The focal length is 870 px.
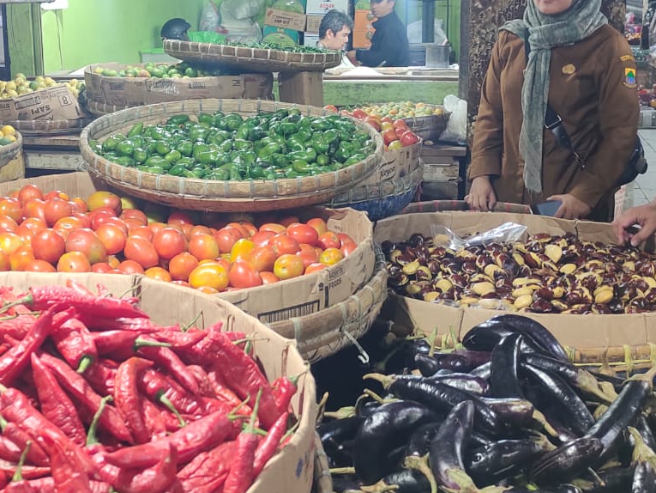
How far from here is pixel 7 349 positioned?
178 cm

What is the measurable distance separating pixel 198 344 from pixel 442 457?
640 mm

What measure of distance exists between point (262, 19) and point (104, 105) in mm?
9024

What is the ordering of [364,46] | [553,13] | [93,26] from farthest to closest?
[364,46] > [93,26] > [553,13]

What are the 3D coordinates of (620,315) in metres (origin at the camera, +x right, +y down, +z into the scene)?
(0.87, 0.20, 2.81)

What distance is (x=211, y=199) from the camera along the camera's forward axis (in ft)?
10.7

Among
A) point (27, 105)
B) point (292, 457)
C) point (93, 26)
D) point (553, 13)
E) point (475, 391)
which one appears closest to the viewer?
point (292, 457)

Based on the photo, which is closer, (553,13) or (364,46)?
(553,13)

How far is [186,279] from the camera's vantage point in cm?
288

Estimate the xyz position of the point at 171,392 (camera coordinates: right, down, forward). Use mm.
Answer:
(-327, 301, 1813)

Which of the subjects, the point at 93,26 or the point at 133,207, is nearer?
the point at 133,207

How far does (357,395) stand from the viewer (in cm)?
302

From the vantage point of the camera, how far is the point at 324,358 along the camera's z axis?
9.27ft

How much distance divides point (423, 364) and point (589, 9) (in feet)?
7.62

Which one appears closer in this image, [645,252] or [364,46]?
[645,252]

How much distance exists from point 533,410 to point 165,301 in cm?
98

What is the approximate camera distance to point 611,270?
3345 mm

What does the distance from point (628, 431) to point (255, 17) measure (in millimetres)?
13125

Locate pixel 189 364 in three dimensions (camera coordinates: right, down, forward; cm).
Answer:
(-31, 26, 192)

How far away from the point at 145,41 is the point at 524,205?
1094 cm

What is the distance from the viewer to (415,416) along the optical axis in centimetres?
233

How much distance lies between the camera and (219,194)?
325 cm

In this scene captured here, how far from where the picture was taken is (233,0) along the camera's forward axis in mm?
14603
